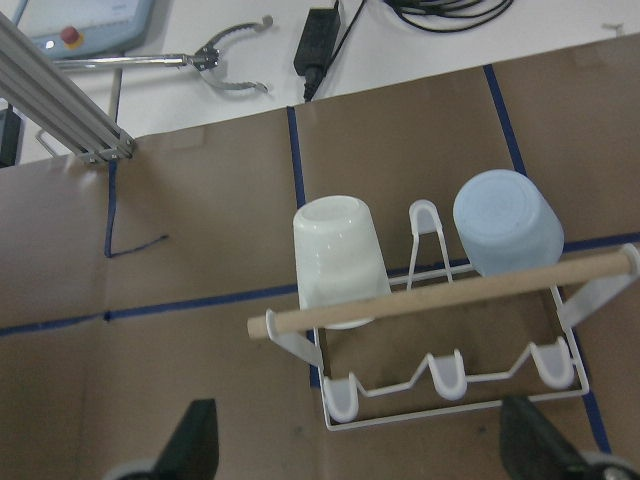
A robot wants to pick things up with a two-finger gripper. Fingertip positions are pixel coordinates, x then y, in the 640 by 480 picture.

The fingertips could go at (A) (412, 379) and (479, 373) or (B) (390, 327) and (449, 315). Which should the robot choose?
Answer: A

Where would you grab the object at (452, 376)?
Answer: [[415, 382], [478, 374]]

